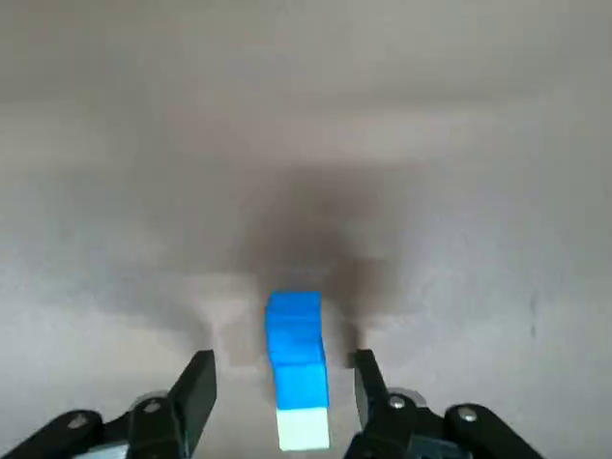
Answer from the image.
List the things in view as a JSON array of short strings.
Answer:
["blue blocks", "pale block", "black gripper fingers", "screws", "grey surface"]
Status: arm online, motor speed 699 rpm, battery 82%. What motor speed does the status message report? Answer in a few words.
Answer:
699 rpm
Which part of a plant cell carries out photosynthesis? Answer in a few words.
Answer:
The chloroplast
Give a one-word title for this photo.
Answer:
Stacking
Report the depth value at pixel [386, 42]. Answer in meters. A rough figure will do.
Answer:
0.13
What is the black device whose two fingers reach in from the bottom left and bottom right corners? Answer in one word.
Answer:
Gripper
